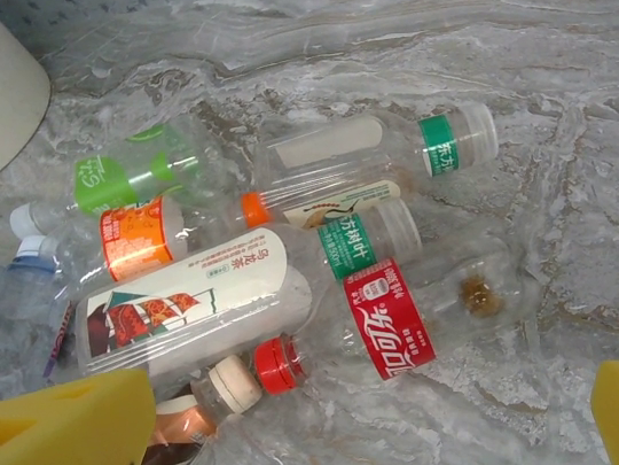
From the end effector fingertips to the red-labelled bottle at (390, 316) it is 13.3 cm.
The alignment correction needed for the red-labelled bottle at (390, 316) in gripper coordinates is 1.0 cm right and 6.9 cm down.
